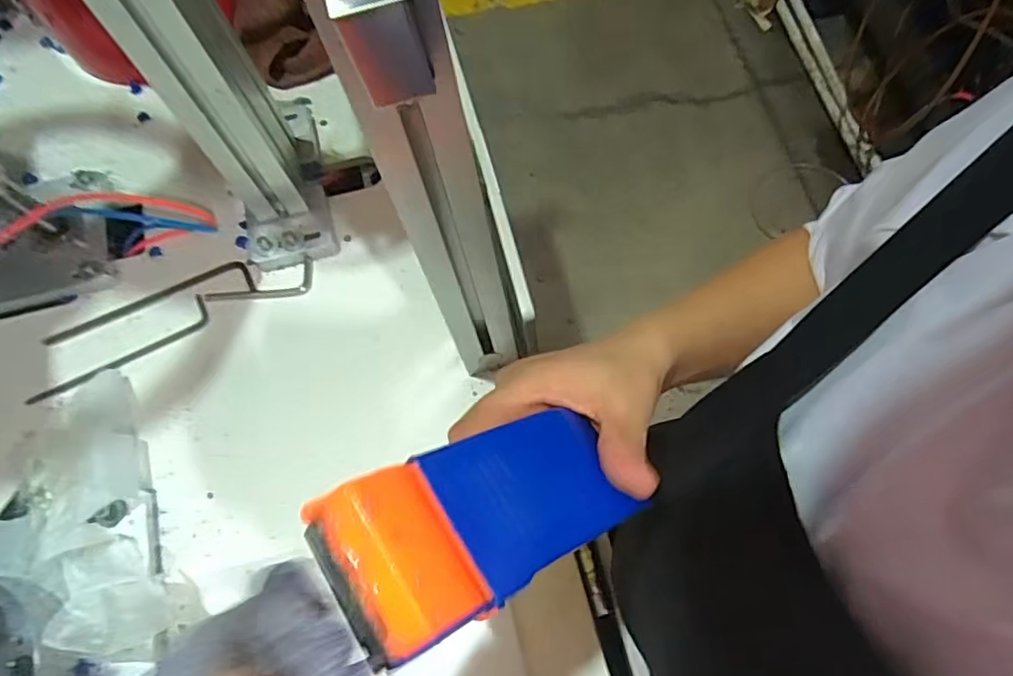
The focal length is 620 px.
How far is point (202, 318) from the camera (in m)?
0.490
